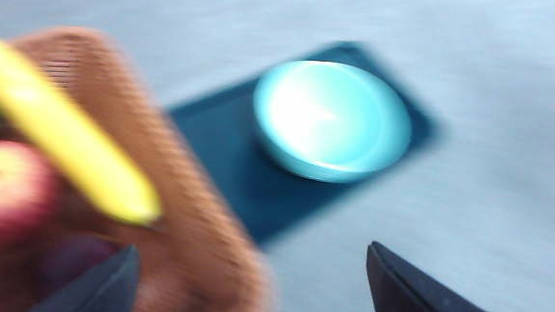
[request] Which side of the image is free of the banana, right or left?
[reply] right
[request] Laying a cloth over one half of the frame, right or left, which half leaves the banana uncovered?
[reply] right
